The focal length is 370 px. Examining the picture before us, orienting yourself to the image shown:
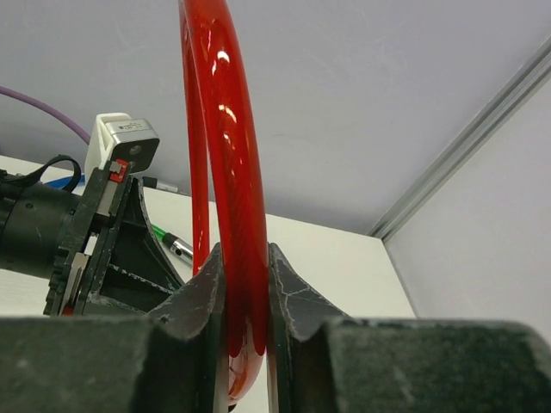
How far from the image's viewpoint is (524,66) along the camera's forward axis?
0.58 m

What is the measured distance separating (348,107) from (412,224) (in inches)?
11.69

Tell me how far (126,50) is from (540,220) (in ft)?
2.00

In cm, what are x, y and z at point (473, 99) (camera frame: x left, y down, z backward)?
(-31.4, -17.1, -61.1)

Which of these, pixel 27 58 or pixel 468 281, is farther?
pixel 468 281

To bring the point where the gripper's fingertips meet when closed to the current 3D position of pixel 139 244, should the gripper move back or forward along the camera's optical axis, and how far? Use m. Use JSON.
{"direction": "forward", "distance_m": 0.093}

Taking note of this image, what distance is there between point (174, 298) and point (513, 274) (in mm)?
607

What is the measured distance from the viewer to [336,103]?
577mm

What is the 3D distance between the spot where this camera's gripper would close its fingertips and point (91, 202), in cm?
12.1

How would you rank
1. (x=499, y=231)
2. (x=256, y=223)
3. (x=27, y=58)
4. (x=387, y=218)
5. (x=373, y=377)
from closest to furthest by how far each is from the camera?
(x=373, y=377) < (x=256, y=223) < (x=27, y=58) < (x=499, y=231) < (x=387, y=218)

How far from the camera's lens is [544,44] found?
559mm

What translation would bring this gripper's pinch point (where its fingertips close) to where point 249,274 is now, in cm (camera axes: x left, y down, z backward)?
(-0.3, 0.1, 4.7)

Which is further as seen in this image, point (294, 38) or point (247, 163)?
point (294, 38)

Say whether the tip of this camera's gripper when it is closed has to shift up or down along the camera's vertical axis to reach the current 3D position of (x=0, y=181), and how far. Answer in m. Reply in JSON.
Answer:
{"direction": "up", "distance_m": 0.032}

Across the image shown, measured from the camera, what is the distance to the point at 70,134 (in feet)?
1.76

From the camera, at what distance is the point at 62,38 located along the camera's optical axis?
1.461ft

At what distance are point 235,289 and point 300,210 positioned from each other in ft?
2.08

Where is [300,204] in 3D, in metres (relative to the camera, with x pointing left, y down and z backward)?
(-0.046, -0.004, -0.722)

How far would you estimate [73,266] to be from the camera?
186 mm

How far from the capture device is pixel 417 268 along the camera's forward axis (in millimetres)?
722

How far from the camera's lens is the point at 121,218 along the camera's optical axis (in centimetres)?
23.1

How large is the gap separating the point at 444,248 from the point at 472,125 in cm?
21.5

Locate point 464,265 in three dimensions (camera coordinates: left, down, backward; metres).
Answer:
(-0.312, 0.098, -0.634)

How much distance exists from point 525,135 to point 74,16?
2.140 ft

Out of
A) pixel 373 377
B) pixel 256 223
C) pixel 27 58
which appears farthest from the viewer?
pixel 27 58

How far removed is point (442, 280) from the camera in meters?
0.67

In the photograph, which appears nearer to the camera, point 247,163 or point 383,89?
point 247,163
